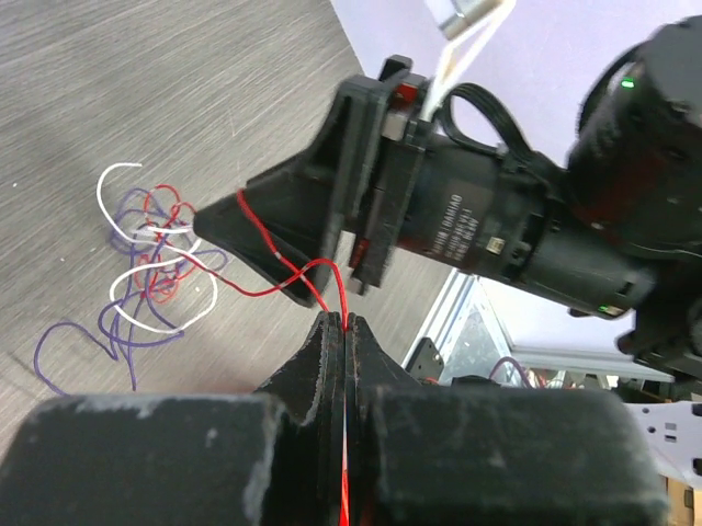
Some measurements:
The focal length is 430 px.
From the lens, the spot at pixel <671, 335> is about 17 cm away.
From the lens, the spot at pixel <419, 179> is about 18 cm away.
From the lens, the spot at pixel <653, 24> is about 44 cm away.
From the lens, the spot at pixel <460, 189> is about 18 cm away.
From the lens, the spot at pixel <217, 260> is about 40 cm away.
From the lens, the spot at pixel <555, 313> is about 78 cm away.
